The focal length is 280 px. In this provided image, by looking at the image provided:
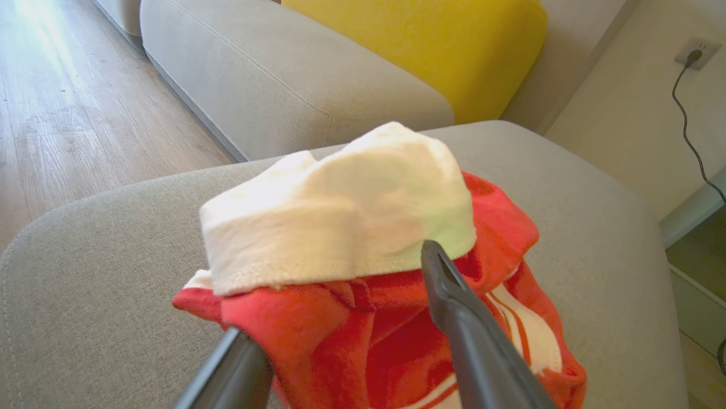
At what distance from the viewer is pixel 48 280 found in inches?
6.12

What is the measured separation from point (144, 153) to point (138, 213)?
714mm

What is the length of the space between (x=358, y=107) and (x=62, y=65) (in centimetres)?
122.6

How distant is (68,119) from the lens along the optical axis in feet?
2.54

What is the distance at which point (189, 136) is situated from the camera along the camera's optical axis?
2.852 ft

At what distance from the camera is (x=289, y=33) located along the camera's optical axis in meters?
0.77

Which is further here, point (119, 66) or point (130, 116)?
point (119, 66)

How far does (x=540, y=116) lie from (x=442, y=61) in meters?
0.42

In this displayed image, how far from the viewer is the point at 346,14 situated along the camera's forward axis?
102.7 centimetres

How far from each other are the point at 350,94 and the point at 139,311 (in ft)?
1.61

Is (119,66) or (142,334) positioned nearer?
(142,334)

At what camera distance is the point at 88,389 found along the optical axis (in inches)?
4.80

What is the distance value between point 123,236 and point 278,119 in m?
0.41

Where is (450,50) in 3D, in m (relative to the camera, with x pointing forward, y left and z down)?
(0.771, -0.243, -0.421)

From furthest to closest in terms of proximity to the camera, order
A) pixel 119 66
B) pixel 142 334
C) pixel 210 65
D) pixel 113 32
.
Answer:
pixel 113 32
pixel 119 66
pixel 210 65
pixel 142 334

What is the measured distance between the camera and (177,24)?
782mm

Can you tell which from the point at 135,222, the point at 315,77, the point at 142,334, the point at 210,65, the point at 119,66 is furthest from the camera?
the point at 119,66

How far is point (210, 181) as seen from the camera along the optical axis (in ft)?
0.84

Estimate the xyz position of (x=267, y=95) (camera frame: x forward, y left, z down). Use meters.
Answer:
(0.556, 0.188, -0.213)

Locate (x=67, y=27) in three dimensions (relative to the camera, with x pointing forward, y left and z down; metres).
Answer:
(1.214, 1.370, -0.812)

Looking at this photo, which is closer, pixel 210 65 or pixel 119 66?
pixel 210 65

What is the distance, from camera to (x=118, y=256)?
174 mm

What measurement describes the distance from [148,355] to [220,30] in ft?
2.46
